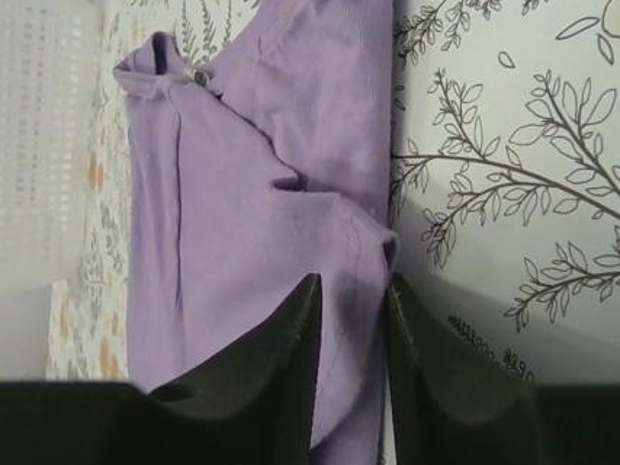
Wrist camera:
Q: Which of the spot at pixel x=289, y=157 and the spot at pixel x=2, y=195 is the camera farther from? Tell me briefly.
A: The spot at pixel x=2, y=195, it's more distant.
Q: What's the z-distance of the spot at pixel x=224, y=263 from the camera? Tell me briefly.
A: That's 21.4cm.
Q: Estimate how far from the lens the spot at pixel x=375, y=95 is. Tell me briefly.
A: About 14.6cm.
